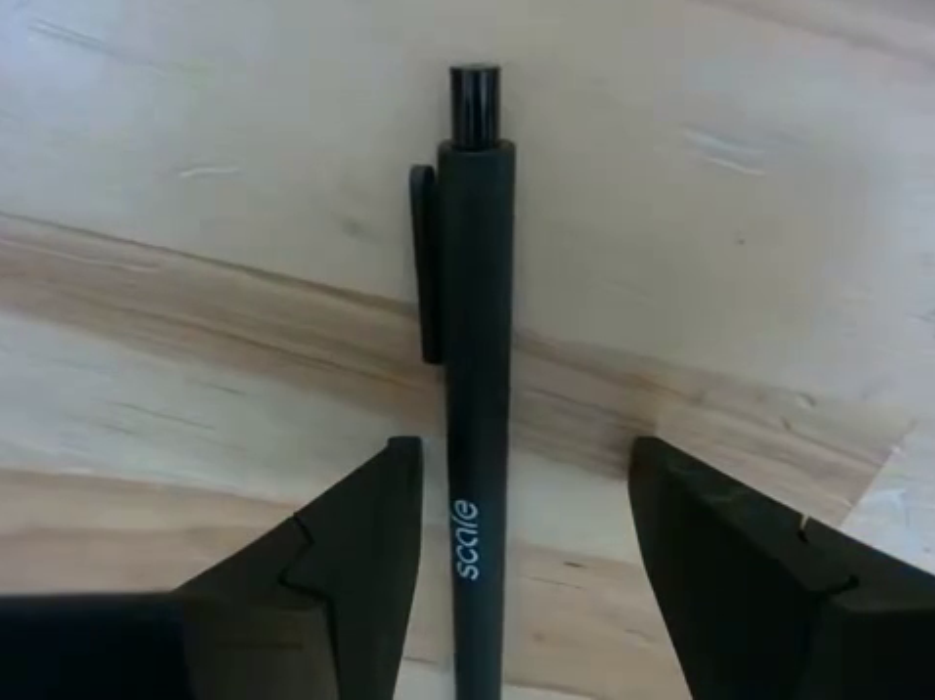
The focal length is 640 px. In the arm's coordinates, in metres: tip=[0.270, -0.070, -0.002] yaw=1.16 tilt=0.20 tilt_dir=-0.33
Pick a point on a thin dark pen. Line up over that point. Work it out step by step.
Thin dark pen: pixel (480, 349)
Spot straight below the gripper: (524, 426)
Error right in the picture ≈ -0.008 m
Error up in the picture ≈ 0.021 m
Picture right, in the arm's axes = (cos(yaw), sin(yaw)) = (cos(1.16), sin(1.16)) = (0.399, 0.917)
Picture up, in the arm's axes = (-sin(yaw), cos(yaw)) = (-0.917, 0.399)
Move = error right × picture right + error up × picture up = -0.008 × (0.399, 0.917) + 0.021 × (-0.917, 0.399) = (-0.022, 0.001) m
Goal = tip + move = (0.270, -0.070) + (-0.022, 0.001) = (0.248, -0.069) m
Length of the move = √((-0.022)² + 0.001²) = 0.022 m
Lined up to begin with (within 0.02 m)? 0.022 ≥ 0.02, so no
